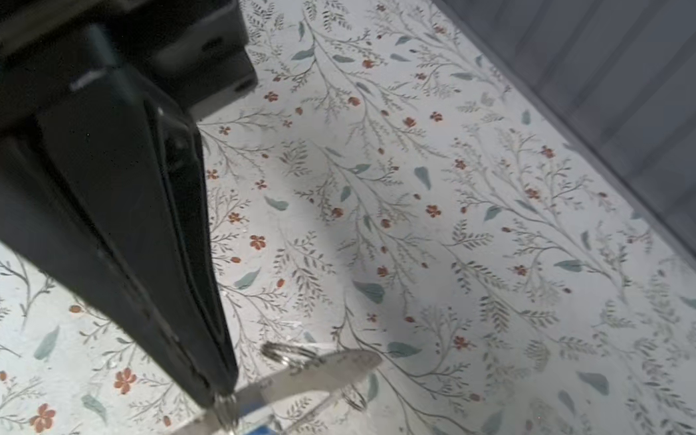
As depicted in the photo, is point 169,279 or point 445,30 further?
point 445,30

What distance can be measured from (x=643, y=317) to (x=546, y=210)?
0.142 m

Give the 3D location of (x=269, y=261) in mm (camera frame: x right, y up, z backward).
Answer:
(-80, -42, -436)

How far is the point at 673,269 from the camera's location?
54.3 centimetres

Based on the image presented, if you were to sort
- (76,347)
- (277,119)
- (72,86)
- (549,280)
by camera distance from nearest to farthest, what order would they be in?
(72,86) → (76,347) → (549,280) → (277,119)

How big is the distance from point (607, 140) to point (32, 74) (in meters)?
0.683

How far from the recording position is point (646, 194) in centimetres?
61.3

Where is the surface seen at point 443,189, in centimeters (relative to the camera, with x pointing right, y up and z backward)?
(10.7, 2.9, -53.6)

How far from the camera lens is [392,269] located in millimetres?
463

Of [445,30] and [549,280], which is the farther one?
[445,30]

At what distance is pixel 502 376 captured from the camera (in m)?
0.428

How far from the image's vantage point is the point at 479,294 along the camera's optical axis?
1.543 ft

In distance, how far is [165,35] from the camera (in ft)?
0.360

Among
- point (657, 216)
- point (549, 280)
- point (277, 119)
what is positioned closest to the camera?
point (549, 280)

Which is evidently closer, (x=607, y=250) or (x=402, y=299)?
(x=402, y=299)

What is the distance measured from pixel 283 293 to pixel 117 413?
0.555 ft

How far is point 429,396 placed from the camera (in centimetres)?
40.1

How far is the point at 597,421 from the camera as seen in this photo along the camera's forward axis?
1.396 ft

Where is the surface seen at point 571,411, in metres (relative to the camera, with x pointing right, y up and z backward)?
(0.200, -0.167, -0.425)

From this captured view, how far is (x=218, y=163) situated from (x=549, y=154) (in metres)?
0.415

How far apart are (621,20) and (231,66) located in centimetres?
59.1

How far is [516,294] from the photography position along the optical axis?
18.91 inches

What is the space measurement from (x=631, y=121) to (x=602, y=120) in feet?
0.115
